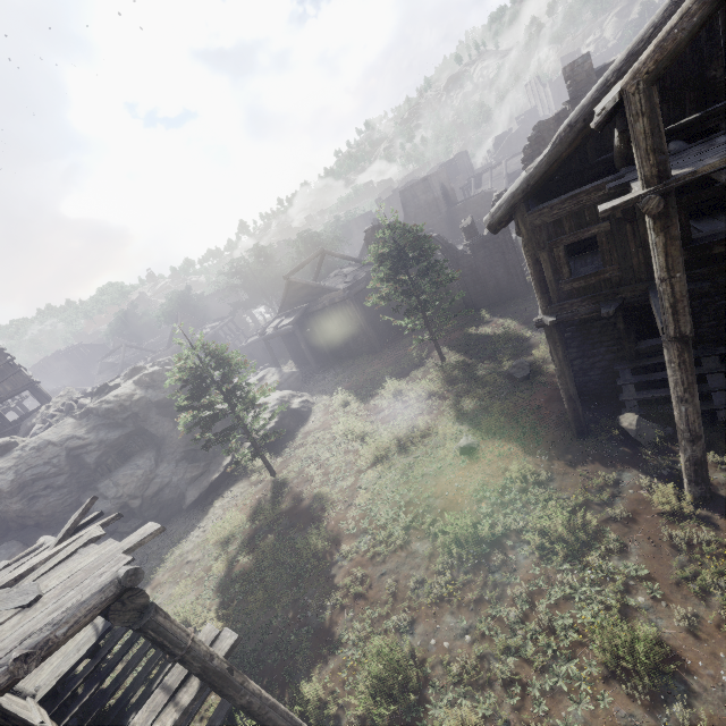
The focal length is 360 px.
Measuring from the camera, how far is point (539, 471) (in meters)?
11.3

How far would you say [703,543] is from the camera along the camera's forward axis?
25.2 feet

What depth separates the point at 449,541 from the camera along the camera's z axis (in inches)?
411

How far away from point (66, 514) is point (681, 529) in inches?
980

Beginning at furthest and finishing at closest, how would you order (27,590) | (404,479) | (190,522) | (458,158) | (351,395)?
(458,158), (351,395), (190,522), (404,479), (27,590)

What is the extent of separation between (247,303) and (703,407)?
53278 mm

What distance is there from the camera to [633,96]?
18.4ft

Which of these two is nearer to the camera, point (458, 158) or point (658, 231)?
point (658, 231)

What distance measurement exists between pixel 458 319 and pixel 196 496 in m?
20.1

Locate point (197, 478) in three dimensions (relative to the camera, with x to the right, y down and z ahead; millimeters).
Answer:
(-8881, 6195, 19531)

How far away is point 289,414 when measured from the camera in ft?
73.3

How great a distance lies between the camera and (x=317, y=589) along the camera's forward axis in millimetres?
10898

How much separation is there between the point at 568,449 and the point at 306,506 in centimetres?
985

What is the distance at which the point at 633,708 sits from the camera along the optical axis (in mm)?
6000

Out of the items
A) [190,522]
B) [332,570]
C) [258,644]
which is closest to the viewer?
[258,644]

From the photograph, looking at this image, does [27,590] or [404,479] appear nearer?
[27,590]

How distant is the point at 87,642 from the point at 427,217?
45318 millimetres

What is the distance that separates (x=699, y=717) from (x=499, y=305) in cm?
2263

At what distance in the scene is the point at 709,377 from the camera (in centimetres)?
1063

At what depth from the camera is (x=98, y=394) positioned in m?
21.7

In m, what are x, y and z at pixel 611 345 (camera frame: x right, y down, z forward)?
(8.28, -0.59, 12.08)

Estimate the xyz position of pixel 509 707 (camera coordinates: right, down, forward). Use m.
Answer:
(2.71, 6.36, 6.70)

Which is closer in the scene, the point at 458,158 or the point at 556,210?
the point at 556,210
